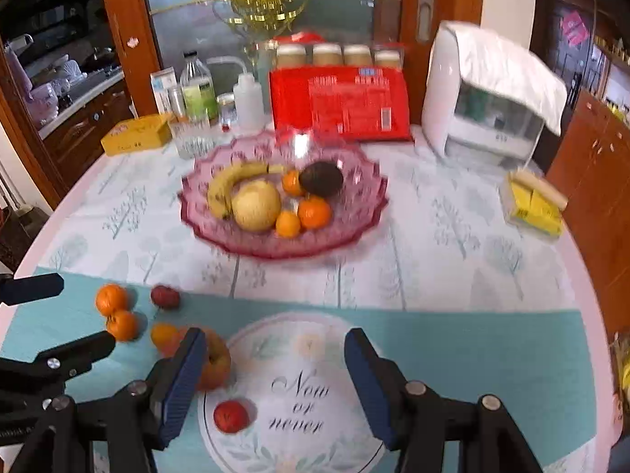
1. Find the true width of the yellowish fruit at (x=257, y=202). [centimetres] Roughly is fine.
6 centimetres
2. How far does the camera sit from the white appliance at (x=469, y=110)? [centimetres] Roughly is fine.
36 centimetres
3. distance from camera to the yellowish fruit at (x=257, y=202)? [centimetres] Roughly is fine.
34 centimetres
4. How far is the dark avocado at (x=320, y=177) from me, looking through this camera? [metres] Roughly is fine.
0.34 metres
